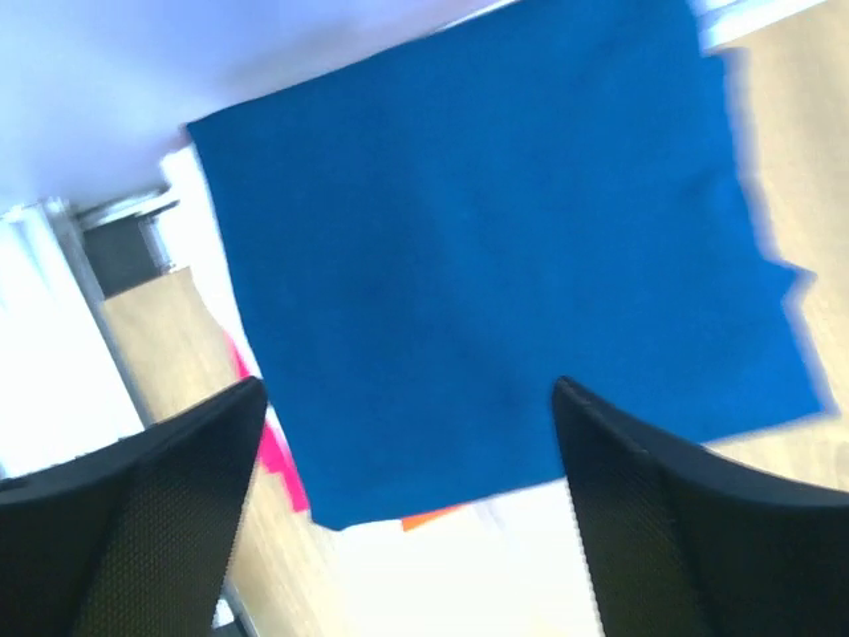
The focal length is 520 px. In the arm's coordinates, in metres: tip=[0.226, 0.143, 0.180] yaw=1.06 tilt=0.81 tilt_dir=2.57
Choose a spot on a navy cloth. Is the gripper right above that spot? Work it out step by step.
Navy cloth: pixel (494, 209)
Spot straight below the gripper: (403, 354)
Gap right in the image: about 0.041 m
Gap up in the image: about 0.066 m
Image right, in the arm's axes = (cos(yaw), sin(yaw)) = (cos(1.06), sin(1.06)) = (0.489, 0.872)
Image up, in the arm's axes = (-sin(yaw), cos(yaw)) = (-0.872, 0.489)
Move = gap right * image right + gap up * image up = 0.041 * (0.489, 0.872) + 0.066 * (-0.872, 0.489) = (-0.038, 0.068) m
New position = tip + move = (0.226, 0.143) + (-0.038, 0.068) = (0.188, 0.211) m
Distance to move = sqrt((-0.038)^2 + 0.068^2) = 0.078 m
Lined up (within 0.02 m)? 0.078 >= 0.02, so no
